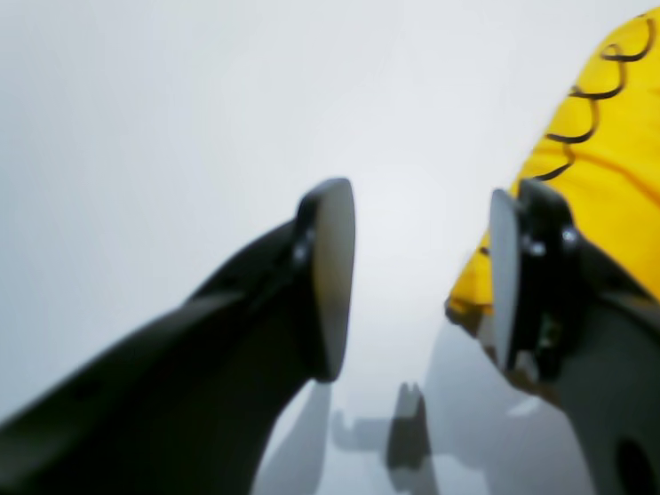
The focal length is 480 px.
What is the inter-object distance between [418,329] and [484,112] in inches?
4.78

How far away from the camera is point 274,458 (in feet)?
0.721

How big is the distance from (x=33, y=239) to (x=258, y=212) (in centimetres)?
10.2

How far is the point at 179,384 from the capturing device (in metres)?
0.069

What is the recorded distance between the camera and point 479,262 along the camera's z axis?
223 millimetres

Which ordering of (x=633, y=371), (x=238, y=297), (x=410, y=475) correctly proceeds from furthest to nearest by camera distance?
1. (x=410, y=475)
2. (x=238, y=297)
3. (x=633, y=371)

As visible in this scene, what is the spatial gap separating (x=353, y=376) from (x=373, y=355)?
13 mm

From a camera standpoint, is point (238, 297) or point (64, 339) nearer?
point (238, 297)

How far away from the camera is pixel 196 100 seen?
0.872 feet

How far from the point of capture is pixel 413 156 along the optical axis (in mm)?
246

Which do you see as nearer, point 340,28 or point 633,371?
point 633,371

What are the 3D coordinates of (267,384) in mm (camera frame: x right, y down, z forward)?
(-10, 24, 89)

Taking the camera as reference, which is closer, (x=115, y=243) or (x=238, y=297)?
(x=238, y=297)

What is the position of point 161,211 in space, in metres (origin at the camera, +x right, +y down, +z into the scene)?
(-0.078, -0.018, 0.252)

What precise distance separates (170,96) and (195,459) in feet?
0.759

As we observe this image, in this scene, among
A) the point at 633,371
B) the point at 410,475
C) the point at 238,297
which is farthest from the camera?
the point at 410,475

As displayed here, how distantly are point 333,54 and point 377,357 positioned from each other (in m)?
0.162

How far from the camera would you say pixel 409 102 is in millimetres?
254

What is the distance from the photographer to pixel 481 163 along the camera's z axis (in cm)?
24.1

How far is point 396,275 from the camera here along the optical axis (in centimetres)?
23.2

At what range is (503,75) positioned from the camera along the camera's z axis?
253mm

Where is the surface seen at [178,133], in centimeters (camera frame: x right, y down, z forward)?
(-7.4, -5.8, 26.2)

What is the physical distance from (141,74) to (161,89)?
1.4 cm
